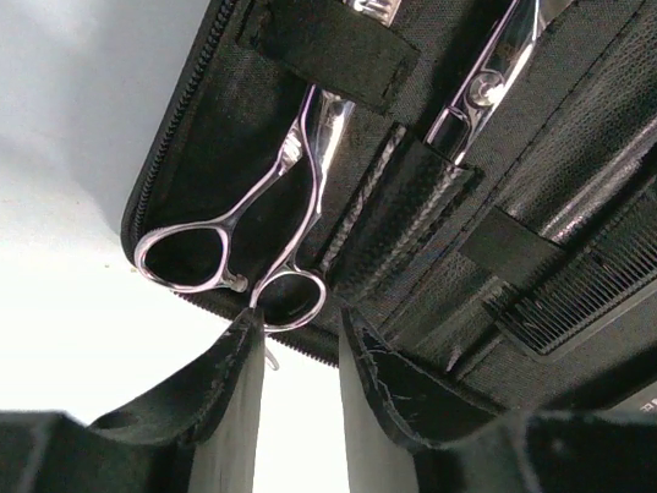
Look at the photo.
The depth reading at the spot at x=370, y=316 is 173 mm.
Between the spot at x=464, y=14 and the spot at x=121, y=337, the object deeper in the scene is the spot at x=121, y=337.
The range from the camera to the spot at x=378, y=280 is 162 mm.
